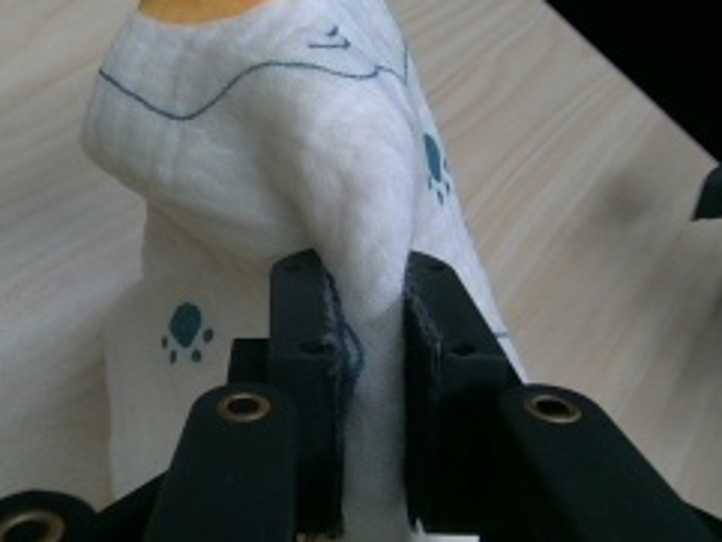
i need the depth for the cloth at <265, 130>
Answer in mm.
The camera is 97 mm from the cloth at <265, 130>.
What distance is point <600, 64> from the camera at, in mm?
I'd estimate 361 mm.
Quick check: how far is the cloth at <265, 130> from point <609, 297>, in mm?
They're about 208 mm apart.
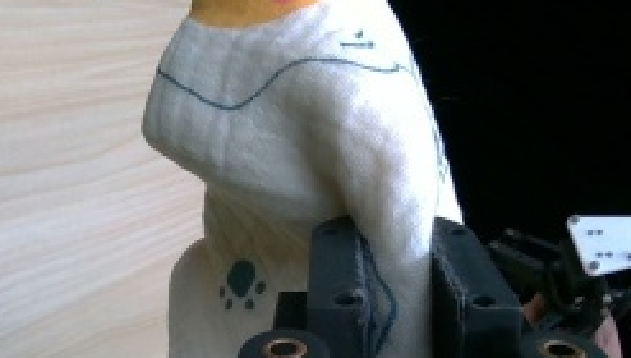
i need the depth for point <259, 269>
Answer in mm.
The camera is 134 mm from point <259, 269>.
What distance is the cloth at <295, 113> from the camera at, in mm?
I'd estimate 101 mm.
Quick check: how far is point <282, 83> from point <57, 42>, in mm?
They're about 336 mm apart.
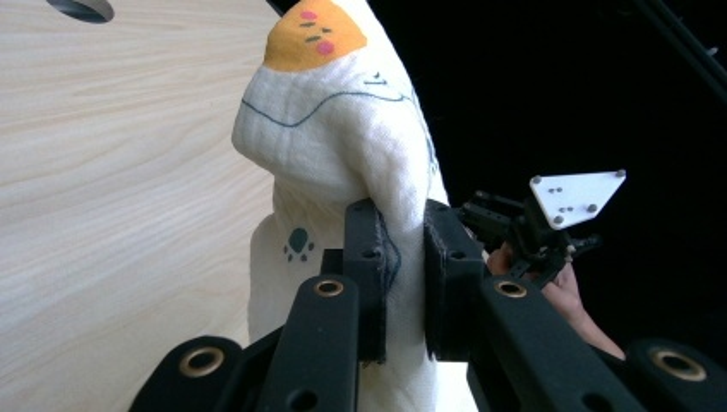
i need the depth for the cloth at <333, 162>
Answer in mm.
The camera is 101 mm from the cloth at <333, 162>.
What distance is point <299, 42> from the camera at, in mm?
I'd estimate 103 mm.
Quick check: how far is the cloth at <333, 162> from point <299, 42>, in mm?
They're about 35 mm apart.
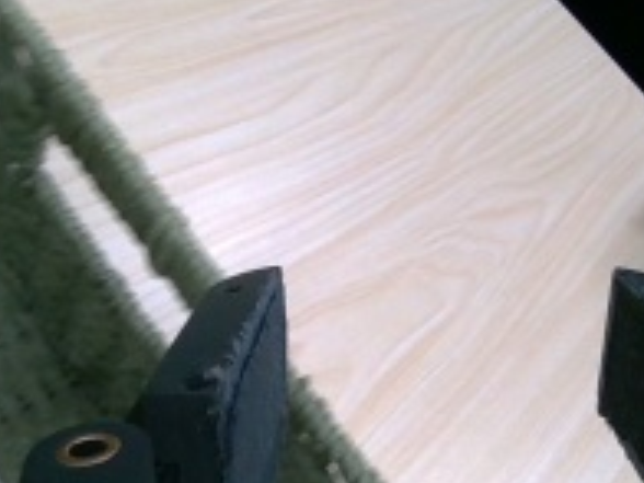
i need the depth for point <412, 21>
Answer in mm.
The camera is 485 mm from point <412, 21>.
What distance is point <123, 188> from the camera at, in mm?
I'd estimate 175 mm.
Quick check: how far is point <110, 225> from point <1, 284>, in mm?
They're about 53 mm apart.
